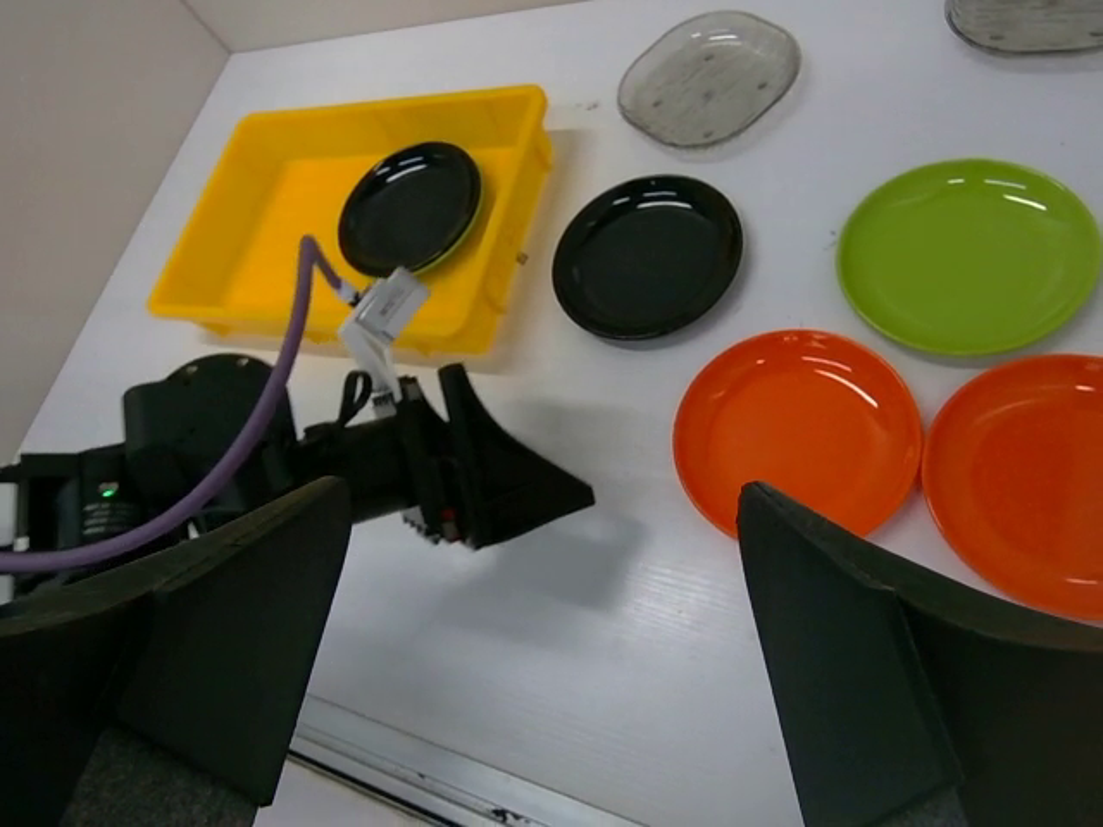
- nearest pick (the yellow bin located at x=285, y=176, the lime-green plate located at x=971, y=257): the lime-green plate
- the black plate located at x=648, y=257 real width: 147 mm
